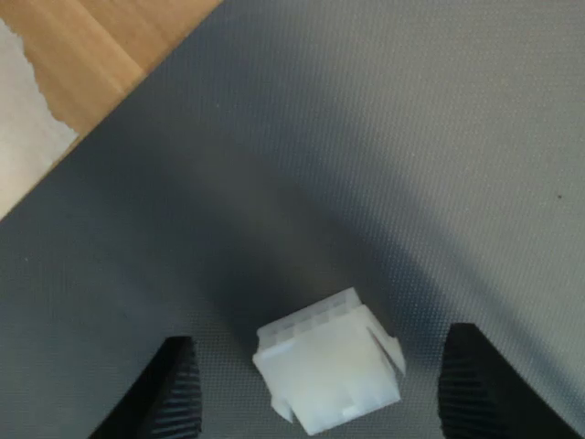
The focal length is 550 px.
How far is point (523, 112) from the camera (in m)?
0.109
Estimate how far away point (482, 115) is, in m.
0.110
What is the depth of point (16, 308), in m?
0.128
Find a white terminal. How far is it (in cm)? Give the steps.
Position in the image: (329, 369)
Endpoints: (269, 389), (392, 337)
Apparent size = √((392 − 269)² + (389 − 337)²) = 134 px
Actual size ≈ 2.9 cm
Depth = focal length × actual size / apparent size = 550 × 2.9 / 134 = 11.9 cm
